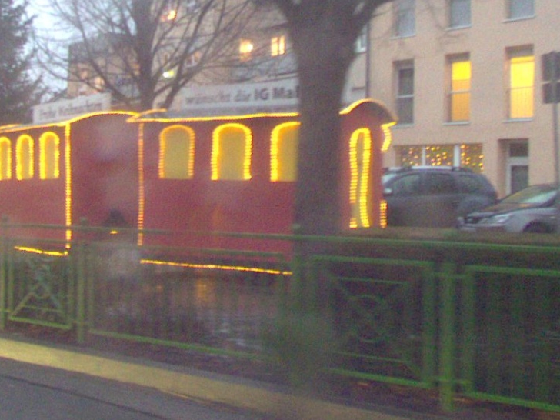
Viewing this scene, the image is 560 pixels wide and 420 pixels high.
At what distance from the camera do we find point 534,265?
4.46 meters

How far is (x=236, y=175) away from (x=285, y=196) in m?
0.74

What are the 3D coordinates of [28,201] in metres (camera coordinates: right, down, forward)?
(-3.93, -0.11, 11.63)

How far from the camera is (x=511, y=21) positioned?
79.8 ft

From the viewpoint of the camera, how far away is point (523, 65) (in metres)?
24.5

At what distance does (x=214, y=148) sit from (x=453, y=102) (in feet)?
58.2

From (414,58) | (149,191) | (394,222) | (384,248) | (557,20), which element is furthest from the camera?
(557,20)

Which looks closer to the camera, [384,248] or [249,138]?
[384,248]

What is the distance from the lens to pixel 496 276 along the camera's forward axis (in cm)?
457

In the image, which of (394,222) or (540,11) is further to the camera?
(540,11)

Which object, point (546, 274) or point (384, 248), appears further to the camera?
point (384, 248)

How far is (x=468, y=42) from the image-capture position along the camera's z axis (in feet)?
82.6

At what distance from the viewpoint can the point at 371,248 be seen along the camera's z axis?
4944mm

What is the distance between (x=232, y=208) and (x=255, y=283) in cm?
94

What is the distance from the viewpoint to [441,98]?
25.9m

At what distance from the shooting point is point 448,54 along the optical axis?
25.8m

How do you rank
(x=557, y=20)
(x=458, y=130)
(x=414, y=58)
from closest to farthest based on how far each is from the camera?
(x=414, y=58) < (x=557, y=20) < (x=458, y=130)

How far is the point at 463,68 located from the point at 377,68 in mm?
3048

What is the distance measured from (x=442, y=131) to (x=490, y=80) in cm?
218

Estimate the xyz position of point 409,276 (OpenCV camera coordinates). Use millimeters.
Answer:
(758, 380, 4807)

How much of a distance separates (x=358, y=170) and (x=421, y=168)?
10.9 meters

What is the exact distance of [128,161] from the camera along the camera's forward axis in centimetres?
1143

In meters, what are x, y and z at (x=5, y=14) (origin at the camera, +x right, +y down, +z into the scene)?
(-7.51, -5.19, 19.94)
